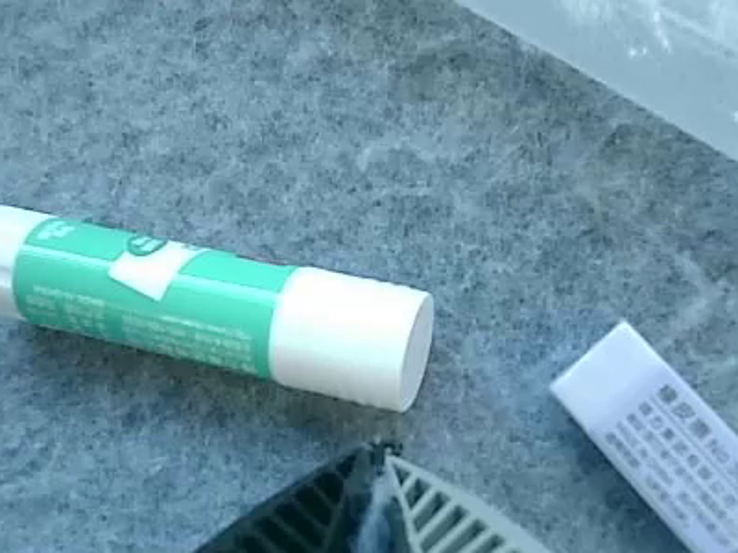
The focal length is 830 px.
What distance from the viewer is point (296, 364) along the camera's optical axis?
0.140m

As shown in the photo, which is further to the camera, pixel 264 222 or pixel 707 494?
pixel 264 222

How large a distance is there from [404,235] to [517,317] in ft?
0.083

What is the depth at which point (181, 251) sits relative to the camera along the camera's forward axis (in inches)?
5.81

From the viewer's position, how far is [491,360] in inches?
5.72

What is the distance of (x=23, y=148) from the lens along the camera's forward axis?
0.570 ft

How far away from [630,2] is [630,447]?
0.255 ft

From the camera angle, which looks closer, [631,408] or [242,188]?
[631,408]

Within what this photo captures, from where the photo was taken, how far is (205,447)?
15.5 cm

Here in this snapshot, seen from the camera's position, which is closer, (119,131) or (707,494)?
(707,494)

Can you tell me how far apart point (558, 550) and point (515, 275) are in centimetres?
4.8

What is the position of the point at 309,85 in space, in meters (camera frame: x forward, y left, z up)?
(0.161, 0.011, 0.036)

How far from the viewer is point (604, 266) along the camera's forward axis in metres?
0.143

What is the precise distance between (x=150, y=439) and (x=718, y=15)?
0.416 feet

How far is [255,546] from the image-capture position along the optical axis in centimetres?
10.6

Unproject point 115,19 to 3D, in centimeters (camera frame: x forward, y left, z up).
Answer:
(17.3, 5.0, 5.1)

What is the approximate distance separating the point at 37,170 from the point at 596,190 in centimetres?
10.9

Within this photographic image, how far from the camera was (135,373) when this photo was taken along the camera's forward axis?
16.0cm

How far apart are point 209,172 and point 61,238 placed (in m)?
0.030

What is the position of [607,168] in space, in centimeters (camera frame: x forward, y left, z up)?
(14.6, -4.2, 1.9)

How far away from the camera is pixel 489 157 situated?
151 mm
